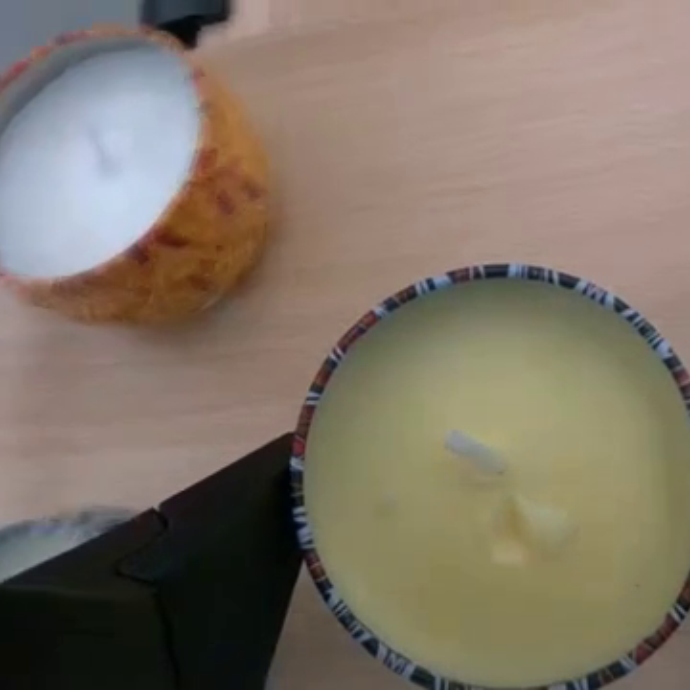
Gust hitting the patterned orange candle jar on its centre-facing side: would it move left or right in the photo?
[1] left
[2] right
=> [1]
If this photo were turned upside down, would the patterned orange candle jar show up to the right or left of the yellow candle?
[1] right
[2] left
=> [1]
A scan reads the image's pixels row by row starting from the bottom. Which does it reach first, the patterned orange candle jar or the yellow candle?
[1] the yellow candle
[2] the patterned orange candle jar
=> [1]
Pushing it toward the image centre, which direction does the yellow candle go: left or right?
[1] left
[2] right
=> [1]
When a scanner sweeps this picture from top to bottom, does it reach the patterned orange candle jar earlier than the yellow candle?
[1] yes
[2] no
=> [1]
